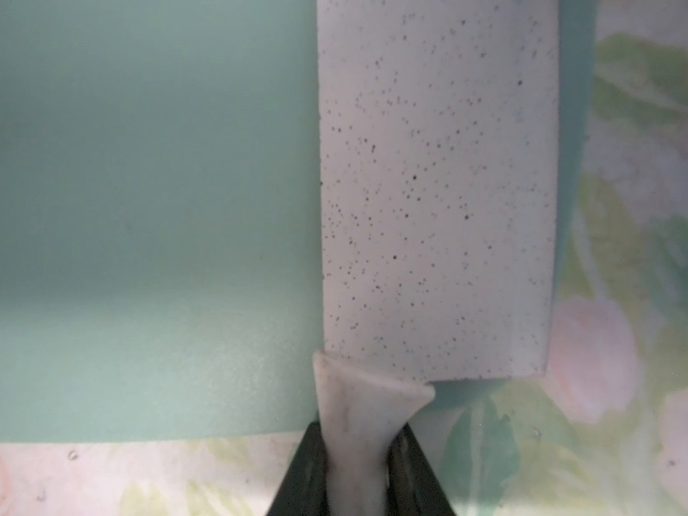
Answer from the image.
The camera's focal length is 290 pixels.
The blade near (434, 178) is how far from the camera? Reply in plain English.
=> The distance between the lens and the blade near (434, 178) is 0.088 metres.
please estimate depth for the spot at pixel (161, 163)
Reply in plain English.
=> Looking through the camera, the spot at pixel (161, 163) is about 0.094 metres away.
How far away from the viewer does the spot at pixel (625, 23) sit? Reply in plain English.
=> In camera coordinates, the spot at pixel (625, 23) has a depth of 0.083 metres.
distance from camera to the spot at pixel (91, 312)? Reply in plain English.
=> The z-distance from the camera to the spot at pixel (91, 312) is 0.101 metres.
